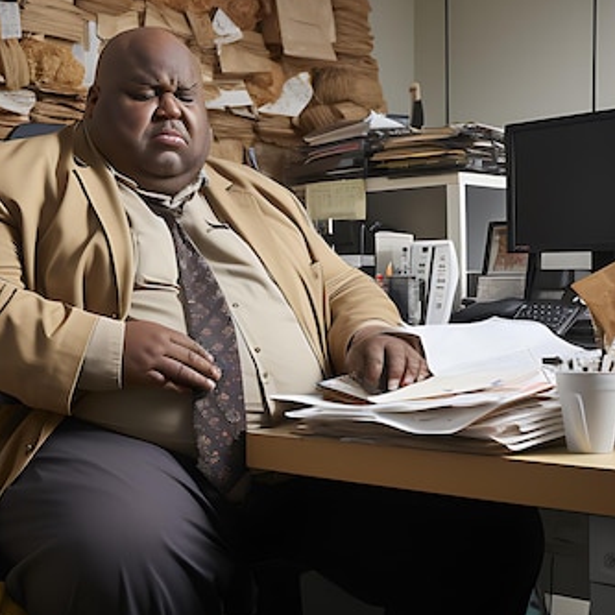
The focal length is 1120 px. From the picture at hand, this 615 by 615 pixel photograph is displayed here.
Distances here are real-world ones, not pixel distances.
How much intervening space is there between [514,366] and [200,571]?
0.49m

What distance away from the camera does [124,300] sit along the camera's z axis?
1649 millimetres

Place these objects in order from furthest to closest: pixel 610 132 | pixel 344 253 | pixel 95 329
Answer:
1. pixel 344 253
2. pixel 610 132
3. pixel 95 329

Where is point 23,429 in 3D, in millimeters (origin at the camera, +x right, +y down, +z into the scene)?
(-398, 171, 1550)

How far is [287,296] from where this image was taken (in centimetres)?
183

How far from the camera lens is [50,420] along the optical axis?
1.54 metres

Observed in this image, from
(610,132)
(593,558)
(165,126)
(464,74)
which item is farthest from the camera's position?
(464,74)

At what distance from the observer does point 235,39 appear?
364 cm

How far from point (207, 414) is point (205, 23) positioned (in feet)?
7.46

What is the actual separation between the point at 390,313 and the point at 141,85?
55 centimetres

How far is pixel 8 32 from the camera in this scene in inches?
117

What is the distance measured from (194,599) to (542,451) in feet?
1.77

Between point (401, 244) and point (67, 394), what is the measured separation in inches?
68.3

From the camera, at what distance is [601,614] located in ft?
3.65

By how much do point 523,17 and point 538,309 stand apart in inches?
85.4

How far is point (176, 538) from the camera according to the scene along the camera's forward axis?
146 cm

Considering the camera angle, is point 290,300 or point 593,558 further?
point 290,300

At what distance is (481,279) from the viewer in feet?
9.85

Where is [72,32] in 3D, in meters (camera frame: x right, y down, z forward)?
(-0.66, -0.78, 3.15)

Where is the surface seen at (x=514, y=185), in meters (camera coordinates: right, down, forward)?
(0.50, -0.29, 2.73)

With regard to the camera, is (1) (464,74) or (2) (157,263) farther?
(1) (464,74)

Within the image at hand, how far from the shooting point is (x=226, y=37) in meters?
3.62

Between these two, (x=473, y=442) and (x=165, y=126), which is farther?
(x=165, y=126)
